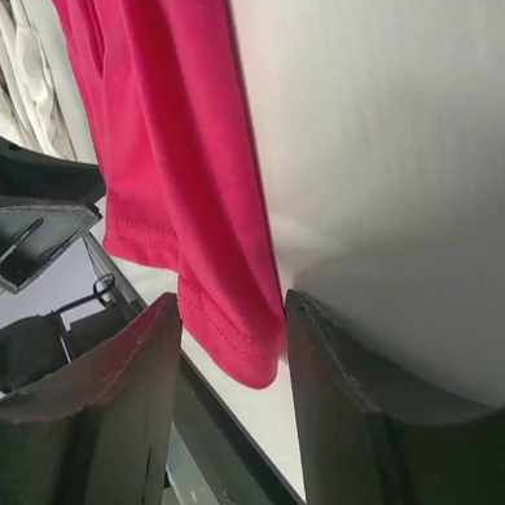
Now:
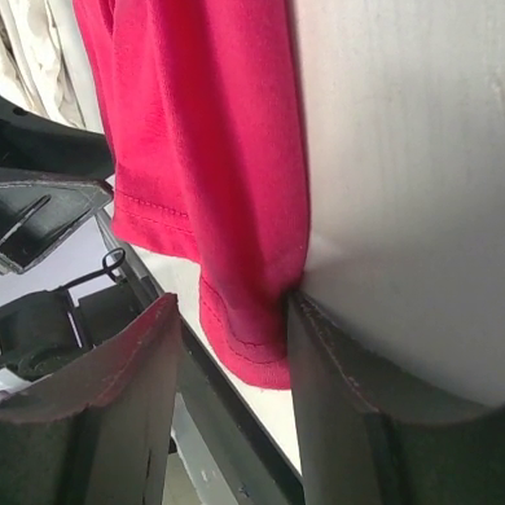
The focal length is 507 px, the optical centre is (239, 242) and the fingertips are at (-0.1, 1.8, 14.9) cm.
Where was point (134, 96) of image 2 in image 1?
[121, 128]
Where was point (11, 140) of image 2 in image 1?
[7, 172]
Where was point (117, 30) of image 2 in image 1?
[106, 74]
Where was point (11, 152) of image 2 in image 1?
[7, 182]
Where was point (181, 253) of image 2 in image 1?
[165, 264]
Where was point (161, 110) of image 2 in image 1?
[145, 138]
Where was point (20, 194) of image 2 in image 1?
[15, 219]
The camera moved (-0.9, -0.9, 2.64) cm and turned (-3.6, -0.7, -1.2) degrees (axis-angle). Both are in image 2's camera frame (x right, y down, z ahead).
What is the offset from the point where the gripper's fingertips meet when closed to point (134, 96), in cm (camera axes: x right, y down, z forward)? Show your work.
In image 1: (121, 128)
Lens distortion: small, but the shift is too small to rely on once the turn is undone
Estimated depth ≈ 18.1 cm
Right of the camera = (x − centre x) × depth ÷ focal length = (134 − 239) × 18.1 ÷ 507 = -3.7 cm
Down from the camera = (y − centre y) × depth ÷ focal length = (96 − 242) × 18.1 ÷ 507 = -5.2 cm
From the fingertips = (right, down, depth) − fingertips = (-3.7, -5.2, 18.1) − (-0.1, 1.8, 14.9) = (-3.6, -7.0, 3.2) cm
Between the fingers? no
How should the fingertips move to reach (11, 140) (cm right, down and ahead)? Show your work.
In image 1: (7, 172)
Lens distortion: small
Corrected for the turn = (7, 172) rotated by (3.6, 0.7, 1.2) degrees = (14, 135)
Parallax in y = 135 − 140 = -5 px, too small to triangulate
Estimated depth ≈ 31.6 cm
Right of the camera ≈ -14.4 cm
Down from the camera ≈ -6.4 cm
From the fingertips = (right, down, depth) − fingertips = (-14.4, -6.4, 31.6) − (-0.1, 1.8, 14.9) = (-14.3, -8.2, 16.7) cm
Between the fingers? no
